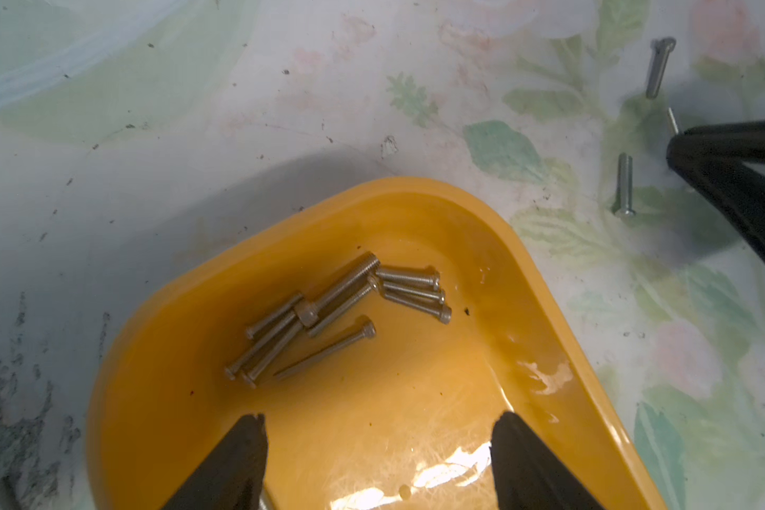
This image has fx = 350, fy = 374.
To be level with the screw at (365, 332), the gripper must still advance 3 inches.
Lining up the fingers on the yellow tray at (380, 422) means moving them 0 inches to the right and 3 inches down.
